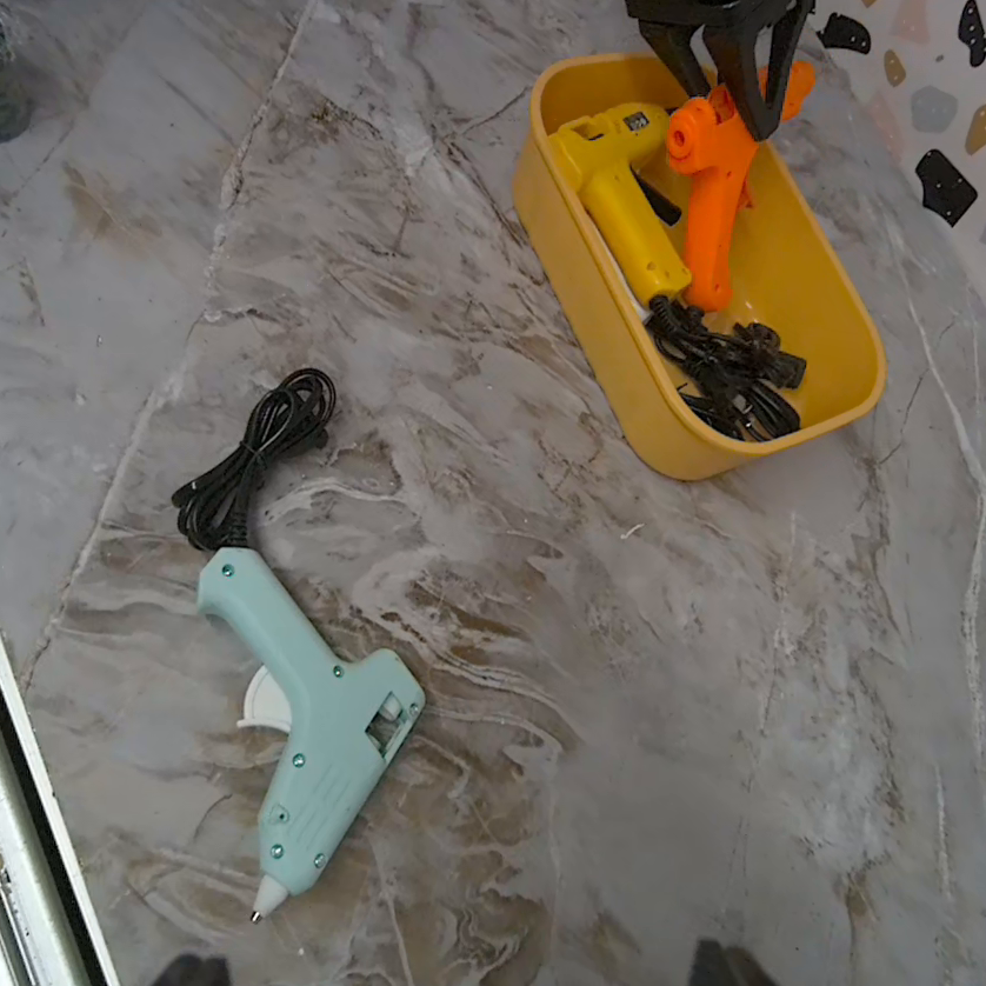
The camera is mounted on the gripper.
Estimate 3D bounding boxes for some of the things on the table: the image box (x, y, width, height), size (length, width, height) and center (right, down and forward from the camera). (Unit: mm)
- mint green glue gun: [196, 547, 228, 374], [136, 81, 29], [-76, 90, 338] mm

